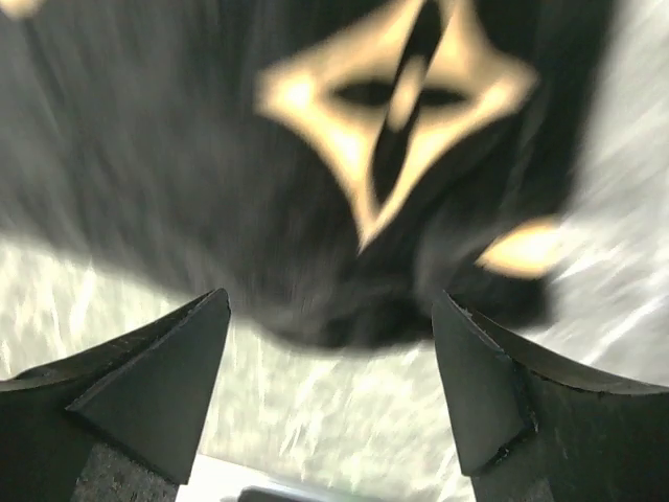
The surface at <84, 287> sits 14.6 inches from the camera.
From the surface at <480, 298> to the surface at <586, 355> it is 3.4 inches.
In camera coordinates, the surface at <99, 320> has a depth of 14.8 inches.
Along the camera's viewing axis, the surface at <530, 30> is 9.8 inches out.
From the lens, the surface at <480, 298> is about 11.8 inches away.
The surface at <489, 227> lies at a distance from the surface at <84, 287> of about 13.8 inches.
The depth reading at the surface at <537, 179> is 10.7 inches.
